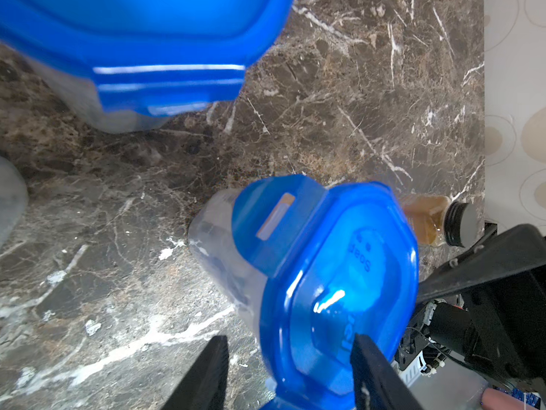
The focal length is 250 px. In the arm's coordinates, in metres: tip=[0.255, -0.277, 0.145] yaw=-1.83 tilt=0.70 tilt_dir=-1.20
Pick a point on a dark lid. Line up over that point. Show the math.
Dark lid: pixel (463, 225)
Spot straight below the gripper: (288, 350)
Offset right in the image ≈ 0.221 m
Offset up in the image ≈ 0.024 m
Image right, in the arm's axes = (cos(yaw), sin(yaw)) = (cos(-1.83), sin(-1.83)) = (-0.256, -0.967)
Image up, in the arm's axes = (-sin(yaw), cos(yaw)) = (0.967, -0.256)
Move = offset right × image right + offset up × image up = 0.221 × (-0.256, -0.967) + 0.024 × (0.967, -0.256) = (-0.033, -0.220) m
Goal = tip + move = (0.255, -0.277) + (-0.033, -0.220) = (0.222, -0.497) m
Length of the move = √((-0.033)² + (-0.220)²) = 0.222 m
Lined up already (within 0.02 m)? 0.222 ≥ 0.02, so no
